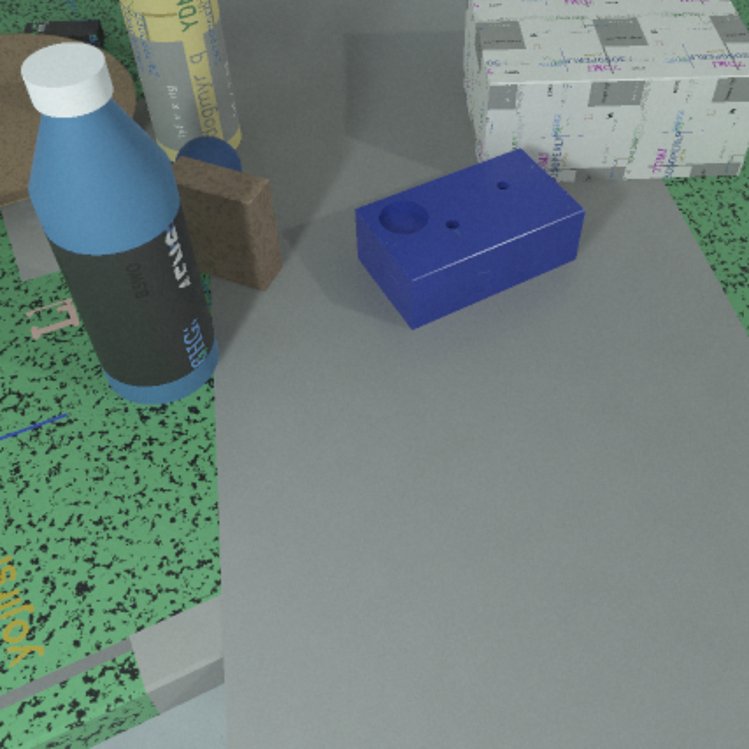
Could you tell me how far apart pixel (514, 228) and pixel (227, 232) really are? Roughly 15.3 centimetres
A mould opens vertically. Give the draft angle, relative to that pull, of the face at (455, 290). Roughly 0°
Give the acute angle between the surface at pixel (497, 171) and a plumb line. Roughly 90°
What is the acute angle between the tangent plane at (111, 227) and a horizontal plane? Roughly 88°
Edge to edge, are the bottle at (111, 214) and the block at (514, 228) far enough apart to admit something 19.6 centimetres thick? No
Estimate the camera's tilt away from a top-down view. Roughly 38°
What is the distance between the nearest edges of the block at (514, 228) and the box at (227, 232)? Roughly 4.3 centimetres
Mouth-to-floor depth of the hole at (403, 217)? Roughly 0.7 centimetres
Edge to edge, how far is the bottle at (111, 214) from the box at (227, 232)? Roughly 3.3 centimetres
